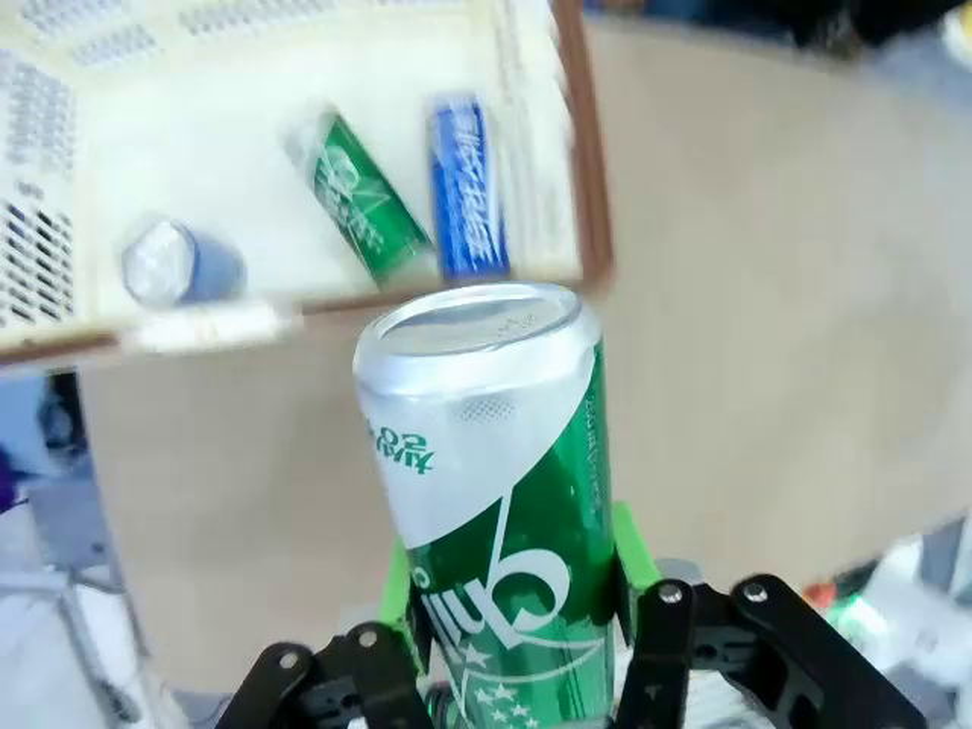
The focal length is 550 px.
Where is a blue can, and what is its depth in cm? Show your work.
Position in the image: (467, 190)
Edge pixels: (432, 193), (493, 185)
Size in pixels = √((493 − 432)² + (193 − 185)²) = 62 px
True size ≈ 4.5 cm
Depth = focal length × true size ÷ size in pixels = 550 × 4.5 ÷ 62 = 39.9 cm
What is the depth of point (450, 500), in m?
0.111
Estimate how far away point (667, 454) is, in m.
0.504
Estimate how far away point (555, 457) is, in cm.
10.8
